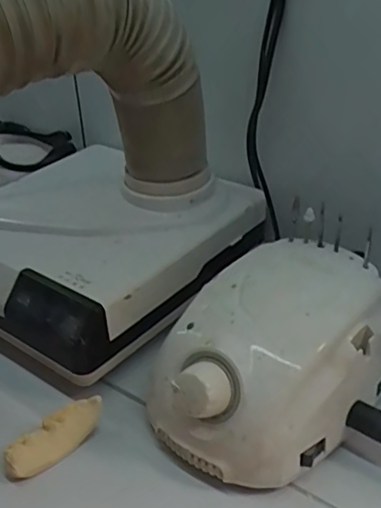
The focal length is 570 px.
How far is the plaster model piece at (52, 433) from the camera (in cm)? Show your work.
Edge pixels: (5, 475), (101, 402)
True size: about 7.2 cm
Size in the image = sqrt((101 - 5)^2 + (475 - 402)^2) = 121 px
Distance from the camera = focal length * true size / size in the image = 570 * 7.2 / 121 = 33.9 cm
